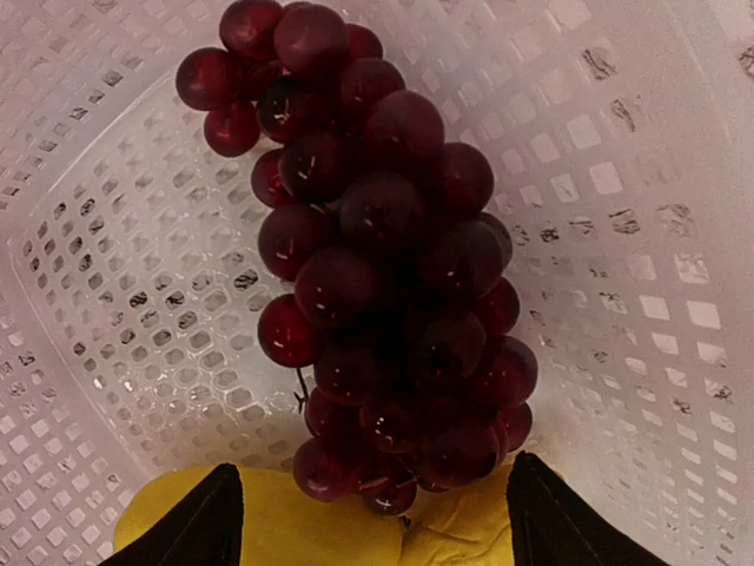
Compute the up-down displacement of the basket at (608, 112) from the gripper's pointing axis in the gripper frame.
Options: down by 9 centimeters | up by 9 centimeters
up by 9 centimeters
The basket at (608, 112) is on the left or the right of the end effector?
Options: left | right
right
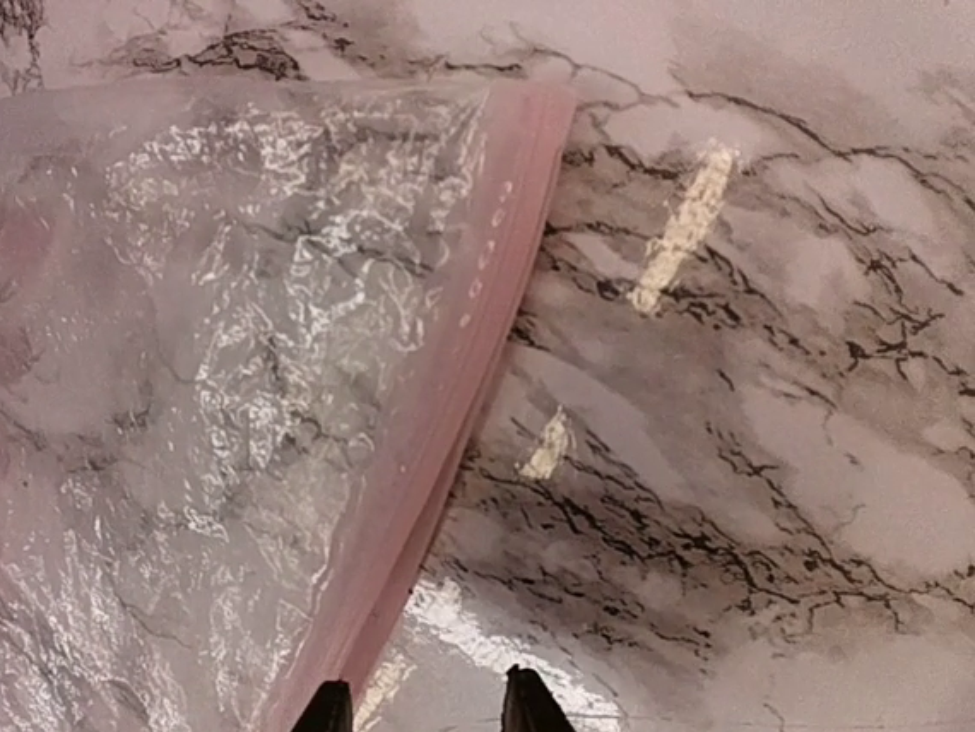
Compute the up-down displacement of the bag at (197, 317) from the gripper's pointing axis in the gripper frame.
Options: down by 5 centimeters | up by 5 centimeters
up by 5 centimeters
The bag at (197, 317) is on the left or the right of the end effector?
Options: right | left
left
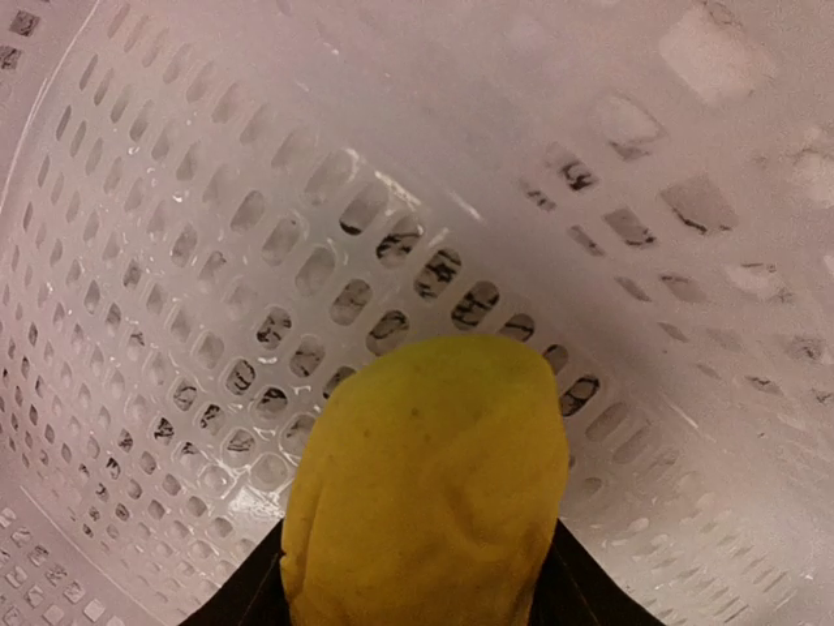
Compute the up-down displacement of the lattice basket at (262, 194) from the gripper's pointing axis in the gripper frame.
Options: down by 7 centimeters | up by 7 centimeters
up by 7 centimeters
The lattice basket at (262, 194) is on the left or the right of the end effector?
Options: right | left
left
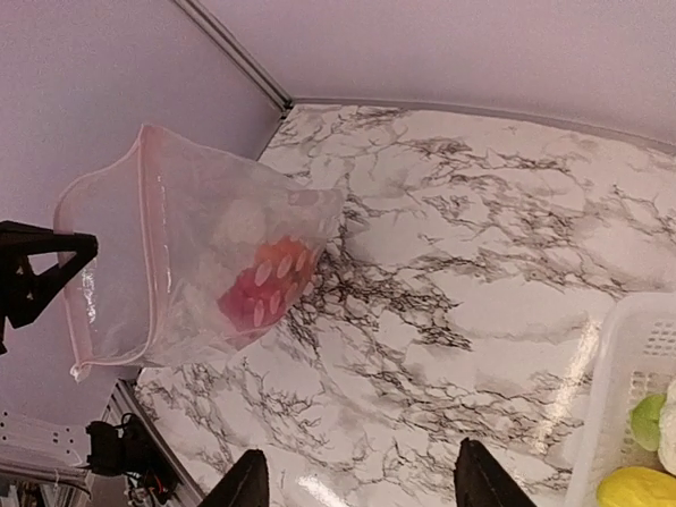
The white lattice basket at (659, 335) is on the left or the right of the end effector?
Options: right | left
right
